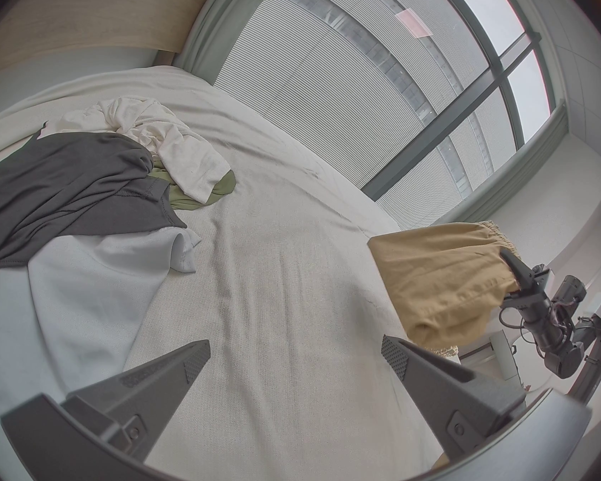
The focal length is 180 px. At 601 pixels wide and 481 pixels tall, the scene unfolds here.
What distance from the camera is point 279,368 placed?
193 millimetres

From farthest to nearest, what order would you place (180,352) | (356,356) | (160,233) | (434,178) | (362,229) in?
(434,178)
(362,229)
(356,356)
(160,233)
(180,352)

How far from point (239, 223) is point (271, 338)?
18.9 cm

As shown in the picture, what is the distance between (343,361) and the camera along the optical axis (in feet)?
0.850

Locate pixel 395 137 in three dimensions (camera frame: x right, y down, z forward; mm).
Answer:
(707, -762, 1179)

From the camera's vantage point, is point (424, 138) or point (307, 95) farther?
point (424, 138)

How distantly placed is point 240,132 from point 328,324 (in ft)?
1.954

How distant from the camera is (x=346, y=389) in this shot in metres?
0.226

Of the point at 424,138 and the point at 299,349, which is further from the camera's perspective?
the point at 424,138

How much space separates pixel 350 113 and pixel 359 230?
898 mm

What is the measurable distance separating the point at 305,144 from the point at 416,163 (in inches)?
32.17

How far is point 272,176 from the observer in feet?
1.558

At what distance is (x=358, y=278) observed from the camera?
442 millimetres

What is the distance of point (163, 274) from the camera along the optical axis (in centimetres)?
16.5

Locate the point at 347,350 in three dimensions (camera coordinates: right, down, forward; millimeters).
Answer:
(83, 187, 280)

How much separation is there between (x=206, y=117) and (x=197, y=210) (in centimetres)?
39.9

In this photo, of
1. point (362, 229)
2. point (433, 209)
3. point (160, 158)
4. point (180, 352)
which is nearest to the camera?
point (180, 352)

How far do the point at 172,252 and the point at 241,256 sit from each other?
0.105 m

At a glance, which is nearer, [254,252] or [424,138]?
[254,252]

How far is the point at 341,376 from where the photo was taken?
23.7 centimetres

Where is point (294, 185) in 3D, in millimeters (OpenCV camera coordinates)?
(-17, -158, 523)

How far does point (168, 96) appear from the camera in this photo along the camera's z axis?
0.398 meters

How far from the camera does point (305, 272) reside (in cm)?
33.1
